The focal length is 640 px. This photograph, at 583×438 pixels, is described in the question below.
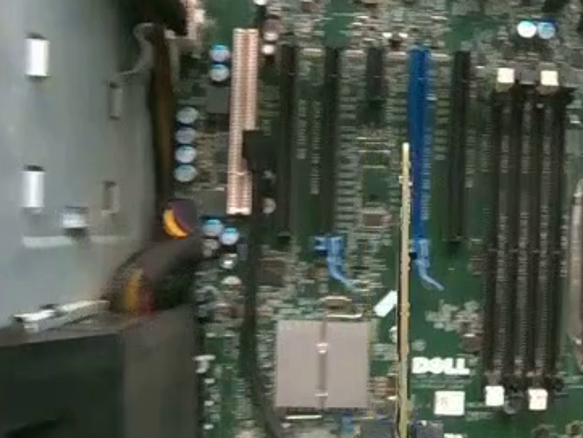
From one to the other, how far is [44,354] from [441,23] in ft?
0.76

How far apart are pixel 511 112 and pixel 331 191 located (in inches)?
3.72

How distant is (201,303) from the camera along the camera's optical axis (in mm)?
303

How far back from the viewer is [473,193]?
0.30 m

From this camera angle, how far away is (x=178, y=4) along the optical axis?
25.7 cm

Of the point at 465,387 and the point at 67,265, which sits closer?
the point at 67,265

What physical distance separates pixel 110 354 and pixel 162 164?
0.13 meters

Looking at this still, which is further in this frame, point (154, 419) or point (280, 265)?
point (280, 265)

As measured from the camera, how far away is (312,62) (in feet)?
1.02

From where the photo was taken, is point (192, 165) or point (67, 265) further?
point (192, 165)

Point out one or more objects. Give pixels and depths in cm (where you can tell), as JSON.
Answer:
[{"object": "ram", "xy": [407, 307]}, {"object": "motherboard", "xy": [336, 244], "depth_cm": 29.9}]

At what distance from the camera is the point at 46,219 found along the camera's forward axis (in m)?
0.20

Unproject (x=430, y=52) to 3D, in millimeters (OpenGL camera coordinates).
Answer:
(68, 81, -306)

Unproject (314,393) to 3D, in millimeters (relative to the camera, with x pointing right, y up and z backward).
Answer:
(11, -82, -298)

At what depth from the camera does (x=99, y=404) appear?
19.4 cm

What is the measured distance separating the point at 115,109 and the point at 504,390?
211 mm

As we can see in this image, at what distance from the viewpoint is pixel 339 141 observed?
1.013 ft

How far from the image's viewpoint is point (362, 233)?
1.008 ft
